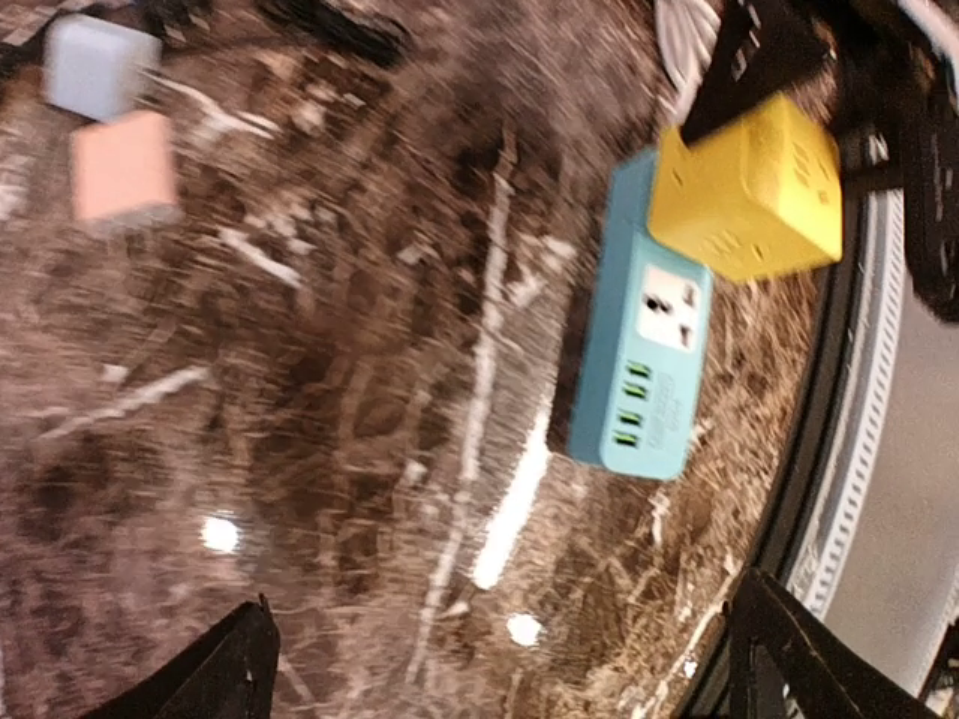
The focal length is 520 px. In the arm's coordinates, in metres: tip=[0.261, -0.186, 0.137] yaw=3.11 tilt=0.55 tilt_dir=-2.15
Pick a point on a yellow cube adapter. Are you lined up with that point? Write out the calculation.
Yellow cube adapter: at (746, 201)
Where the gripper would land: (385, 500)
Error right in the image ≈ 0.106 m
Error up in the image ≈ 0.108 m
Image right, in the arm's axes = (cos(yaw), sin(yaw)) = (cos(3.11), sin(3.11)) = (-1.000, 0.032)
Image up, in the arm's axes = (-sin(yaw), cos(yaw)) = (-0.032, -1.000)
Move = error right × image right + error up × image up = 0.106 × (-1.000, 0.032) + 0.108 × (-0.032, -1.000) = (-0.109, -0.105) m
New position = tip + move = (0.261, -0.186) + (-0.109, -0.105) = (0.152, -0.291) m
Distance to move = √((-0.109)² + (-0.105)²) = 0.151 m
Lined up (within 0.02 m)? 0.151 ≥ 0.02, so no
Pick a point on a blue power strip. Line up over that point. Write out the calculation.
Blue power strip: at (640, 373)
Where the gripper would land: (385, 500)
Error right in the image ≈ 0.109 m
Error up in the image ≈ 0.052 m
Image right, in the arm's axes = (cos(yaw), sin(yaw)) = (cos(3.11), sin(3.11)) = (-1.000, 0.032)
Image up, in the arm's axes = (-sin(yaw), cos(yaw)) = (-0.032, -1.000)
Move = error right × image right + error up × image up = 0.109 × (-1.000, 0.032) + 0.052 × (-0.032, -1.000) = (-0.111, -0.049) m
New position = tip + move = (0.261, -0.186) + (-0.111, -0.049) = (0.150, -0.235) m
Distance to move = √((-0.111)² + (-0.049)²) = 0.121 m
Lined up before moving (within 0.02 m)? 0.121 ≥ 0.02, so no
